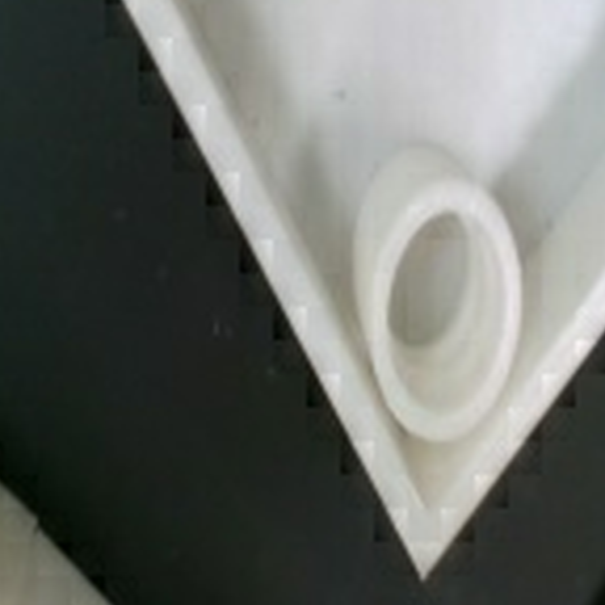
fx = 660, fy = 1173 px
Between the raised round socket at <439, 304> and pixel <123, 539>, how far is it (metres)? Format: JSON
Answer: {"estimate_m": 0.086}
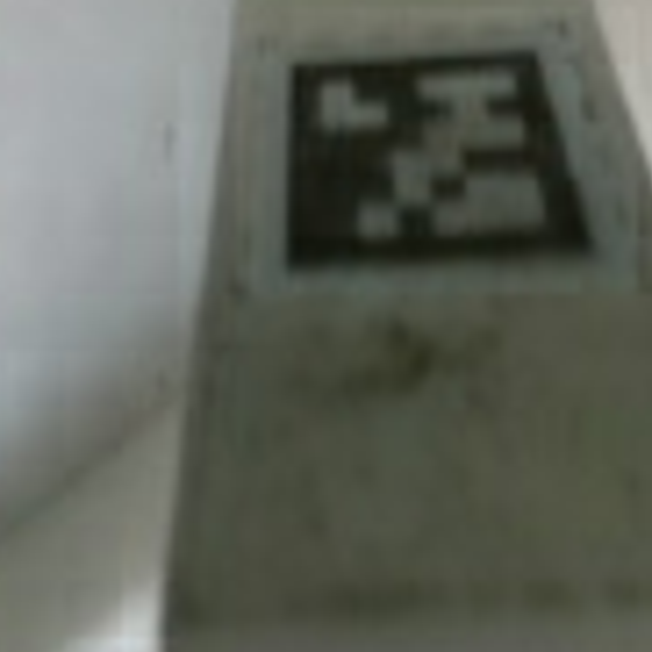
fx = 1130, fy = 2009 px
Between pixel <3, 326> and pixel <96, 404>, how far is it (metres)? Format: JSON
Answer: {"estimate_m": 0.014}
